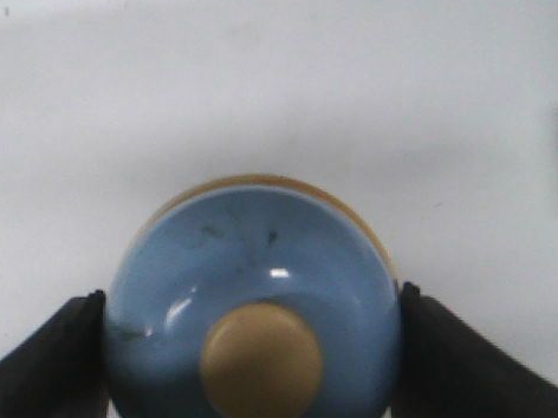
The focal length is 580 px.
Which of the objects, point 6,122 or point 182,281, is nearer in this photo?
point 182,281

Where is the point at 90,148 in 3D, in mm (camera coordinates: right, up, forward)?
(-61, 20, 187)

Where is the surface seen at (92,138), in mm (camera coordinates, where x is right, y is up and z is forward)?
(-61, 23, 187)

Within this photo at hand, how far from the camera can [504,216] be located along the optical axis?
20.3 centimetres

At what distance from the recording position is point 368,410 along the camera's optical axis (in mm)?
99

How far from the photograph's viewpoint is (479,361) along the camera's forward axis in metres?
0.090

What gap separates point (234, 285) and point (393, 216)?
0.115 metres

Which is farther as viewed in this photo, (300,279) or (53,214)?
(53,214)

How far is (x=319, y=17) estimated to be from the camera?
197 millimetres

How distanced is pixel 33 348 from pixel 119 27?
0.128m

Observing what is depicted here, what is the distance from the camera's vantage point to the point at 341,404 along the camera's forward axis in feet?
0.318

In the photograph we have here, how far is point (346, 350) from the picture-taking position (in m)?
0.096

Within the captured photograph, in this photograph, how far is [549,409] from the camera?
77 millimetres

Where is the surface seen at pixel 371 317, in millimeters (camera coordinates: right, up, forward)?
(16, -18, 99)

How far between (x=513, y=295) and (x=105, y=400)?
0.476 feet

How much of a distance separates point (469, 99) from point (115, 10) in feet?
0.404

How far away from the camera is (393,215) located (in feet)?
0.651

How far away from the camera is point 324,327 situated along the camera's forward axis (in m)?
0.095

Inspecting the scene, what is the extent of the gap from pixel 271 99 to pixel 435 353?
0.388 feet

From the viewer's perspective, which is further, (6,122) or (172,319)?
(6,122)

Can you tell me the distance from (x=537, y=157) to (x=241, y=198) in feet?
0.469
